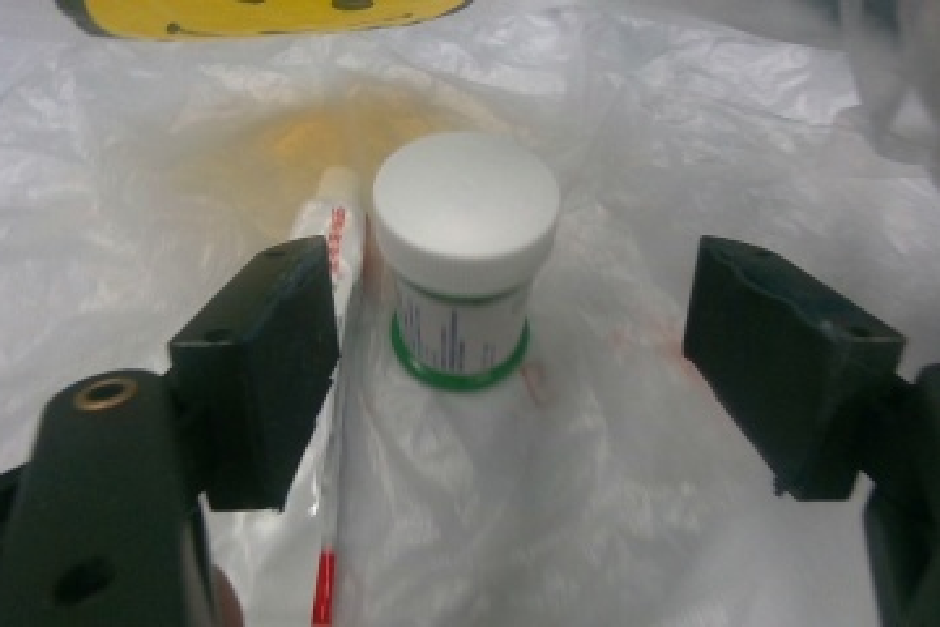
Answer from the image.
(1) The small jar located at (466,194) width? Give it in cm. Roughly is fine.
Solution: 3cm
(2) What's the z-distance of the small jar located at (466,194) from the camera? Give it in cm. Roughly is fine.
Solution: 12cm
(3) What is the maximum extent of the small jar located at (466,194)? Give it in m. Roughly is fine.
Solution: 0.06m
